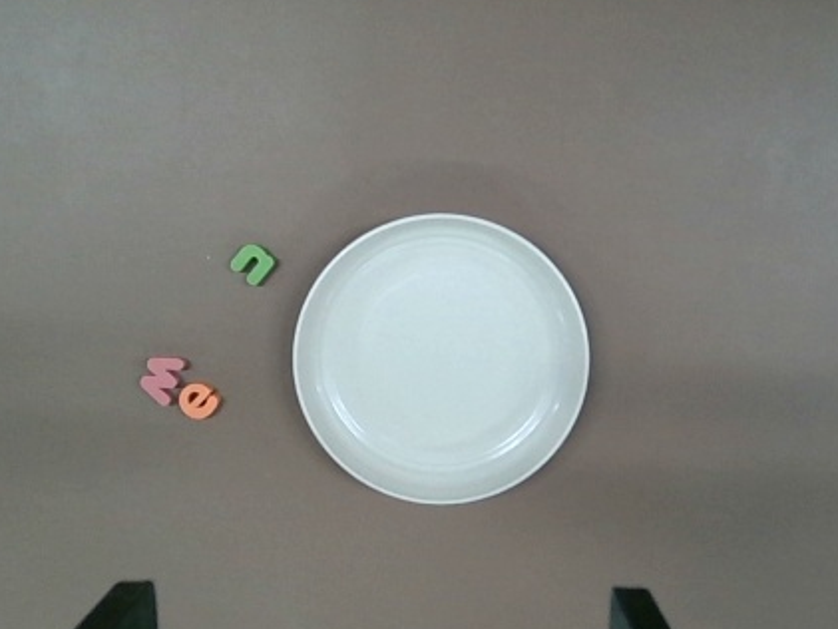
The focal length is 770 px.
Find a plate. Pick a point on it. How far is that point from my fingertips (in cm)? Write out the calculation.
Where the fingertips would meet: at (390, 604), depth: about 16.4 cm
Plate: at (442, 349), depth: about 53.4 cm
Forward = object depth - fingertip depth = 53.4 - 16.4 = 37.0 cm
Right of the fingertips: about 1.2 cm
Down from the fingertips: about -4.2 cm
Straight-line distance = sqrt(forward^2 + right^2 + down^2) = sqrt(37.0^2 + 1.2^2 + (-4.2)^2) = 37.3 cm
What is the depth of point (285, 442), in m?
0.550
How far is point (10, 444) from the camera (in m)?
0.550
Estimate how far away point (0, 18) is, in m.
0.507
